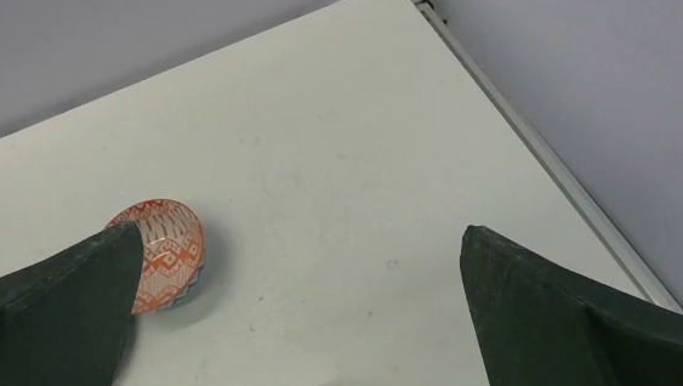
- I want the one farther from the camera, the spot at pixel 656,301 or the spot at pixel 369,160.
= spot at pixel 369,160
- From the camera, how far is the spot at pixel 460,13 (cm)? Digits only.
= 68.0
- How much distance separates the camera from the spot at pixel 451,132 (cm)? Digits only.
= 58.2
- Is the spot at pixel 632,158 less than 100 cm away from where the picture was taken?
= Yes.
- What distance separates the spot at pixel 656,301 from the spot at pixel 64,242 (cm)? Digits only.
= 59.3
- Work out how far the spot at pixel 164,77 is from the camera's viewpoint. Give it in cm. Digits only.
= 69.1
